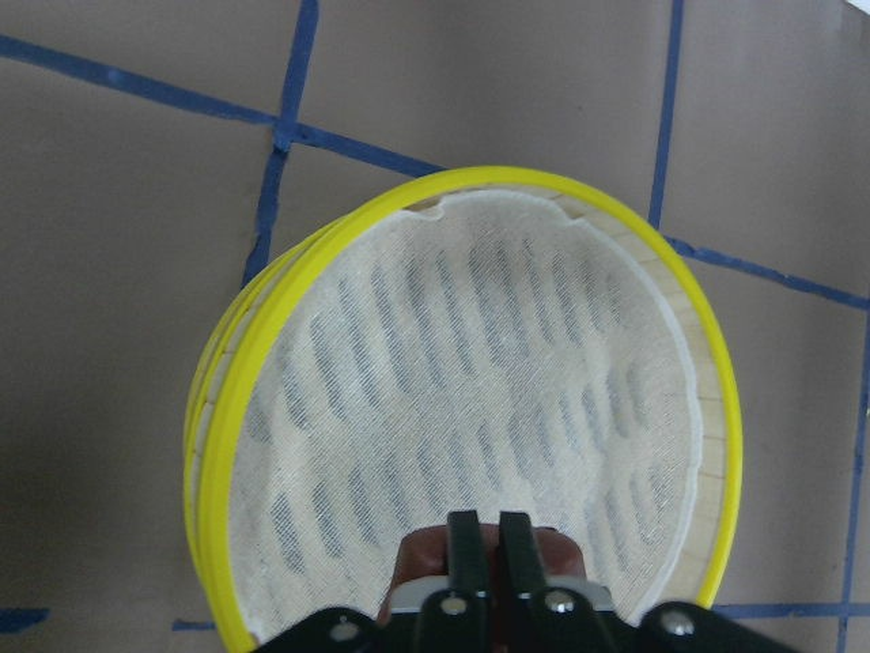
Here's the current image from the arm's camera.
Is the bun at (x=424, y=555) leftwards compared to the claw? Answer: yes
